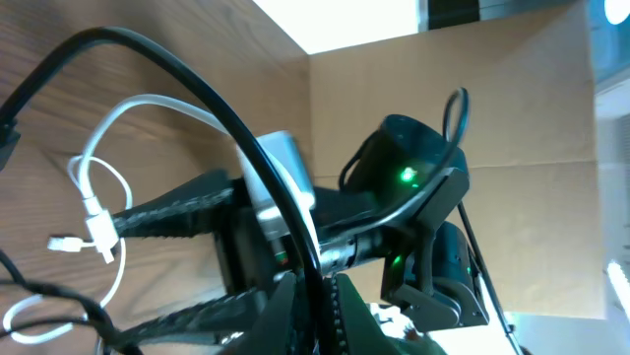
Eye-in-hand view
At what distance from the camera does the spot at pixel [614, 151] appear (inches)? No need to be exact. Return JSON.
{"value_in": 103}

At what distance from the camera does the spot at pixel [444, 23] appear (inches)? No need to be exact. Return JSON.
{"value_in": 36}

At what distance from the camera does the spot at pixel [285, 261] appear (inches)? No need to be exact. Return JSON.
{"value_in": 7}

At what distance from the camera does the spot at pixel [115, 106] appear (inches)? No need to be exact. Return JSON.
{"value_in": 15}

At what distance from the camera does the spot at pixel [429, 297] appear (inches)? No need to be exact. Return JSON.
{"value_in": 9}

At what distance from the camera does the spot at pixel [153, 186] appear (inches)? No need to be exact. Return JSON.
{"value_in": 18}

